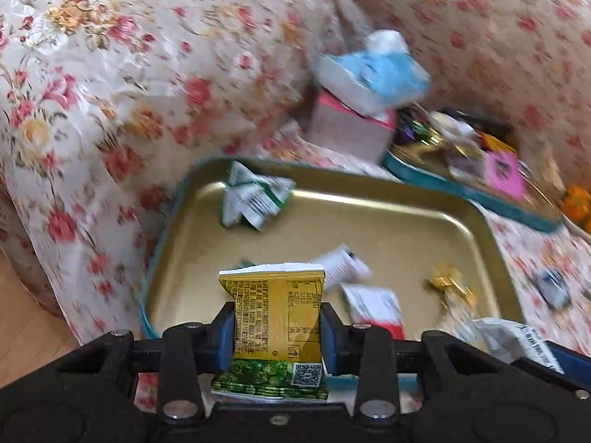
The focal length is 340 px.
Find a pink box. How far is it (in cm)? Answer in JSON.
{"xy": [351, 130], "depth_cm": 38.5}
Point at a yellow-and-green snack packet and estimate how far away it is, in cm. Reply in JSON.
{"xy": [275, 317], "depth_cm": 14.2}
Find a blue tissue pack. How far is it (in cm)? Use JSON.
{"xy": [371, 74], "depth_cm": 34.9}
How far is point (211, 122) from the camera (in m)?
0.266
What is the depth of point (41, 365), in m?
0.671
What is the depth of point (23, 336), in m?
0.706
